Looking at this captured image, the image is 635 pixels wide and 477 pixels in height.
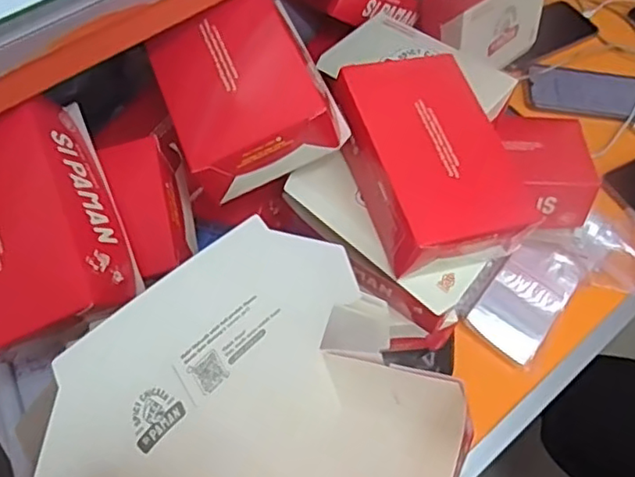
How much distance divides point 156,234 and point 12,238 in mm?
100

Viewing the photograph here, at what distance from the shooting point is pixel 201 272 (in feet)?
1.320

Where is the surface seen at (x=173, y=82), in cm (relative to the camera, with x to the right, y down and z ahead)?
(-11.7, -12.7, 49.9)

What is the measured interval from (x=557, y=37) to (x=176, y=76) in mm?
607

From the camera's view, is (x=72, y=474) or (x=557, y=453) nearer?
(x=72, y=474)

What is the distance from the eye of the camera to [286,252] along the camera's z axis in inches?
17.79

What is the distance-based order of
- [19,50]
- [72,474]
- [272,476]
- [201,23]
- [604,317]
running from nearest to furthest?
[72,474]
[19,50]
[272,476]
[201,23]
[604,317]

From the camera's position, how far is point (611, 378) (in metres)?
1.112

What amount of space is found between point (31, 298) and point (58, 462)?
12.5cm

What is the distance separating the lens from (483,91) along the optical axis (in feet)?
2.082

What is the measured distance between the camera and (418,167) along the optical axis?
0.489 m

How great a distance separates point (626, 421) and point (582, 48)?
640 mm

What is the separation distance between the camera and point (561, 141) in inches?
27.01

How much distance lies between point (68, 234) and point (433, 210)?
0.265m

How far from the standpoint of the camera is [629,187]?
2.486 feet

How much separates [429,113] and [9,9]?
1.036 feet

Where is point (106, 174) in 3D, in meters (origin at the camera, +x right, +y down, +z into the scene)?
(-0.166, -0.050, 0.478)

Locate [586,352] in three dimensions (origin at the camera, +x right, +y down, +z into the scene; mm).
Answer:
(271, 115, 642)

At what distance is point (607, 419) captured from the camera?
3.657 ft

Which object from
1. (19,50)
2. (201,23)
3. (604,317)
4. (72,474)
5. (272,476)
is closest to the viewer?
(72,474)

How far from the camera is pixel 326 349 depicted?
48.1 centimetres

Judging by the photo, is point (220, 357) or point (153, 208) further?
point (153, 208)

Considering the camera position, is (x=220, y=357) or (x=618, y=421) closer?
(x=220, y=357)
